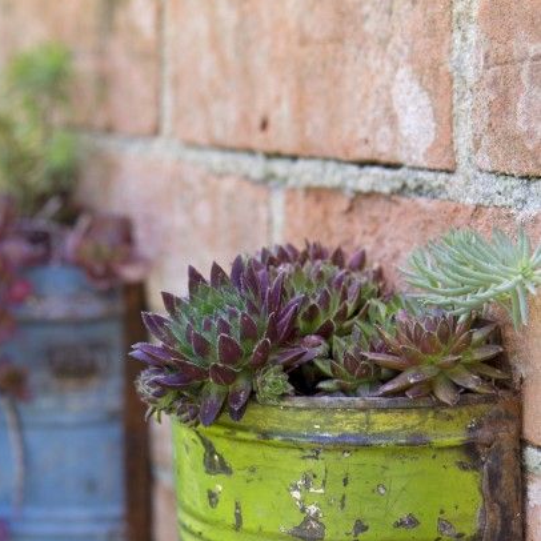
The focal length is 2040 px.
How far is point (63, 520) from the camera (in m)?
0.94
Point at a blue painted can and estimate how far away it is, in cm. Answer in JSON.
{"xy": [57, 492], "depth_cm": 93.2}
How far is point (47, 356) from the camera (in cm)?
91.1
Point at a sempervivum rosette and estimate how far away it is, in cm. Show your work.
Location: (223, 344)
Opposite edges: (143, 397), (300, 295)
Size in the image = sqrt((300 - 143)^2 + (397 - 295)^2) = 187 px
Real size ≈ 6.1 cm
Distance from the camera = focal length * real size / size in the image = 2040 * 6.1 / 187 = 66.5 cm
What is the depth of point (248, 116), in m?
0.83
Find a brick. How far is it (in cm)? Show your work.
Location: (316, 59)
Opposite edges: (169, 56), (447, 61)
Size in the image = sqrt((447 - 169)^2 + (61 - 56)^2) = 278 px
Real size ≈ 10.5 cm
Distance from the camera = focal length * real size / size in the image = 2040 * 10.5 / 278 = 77.1 cm
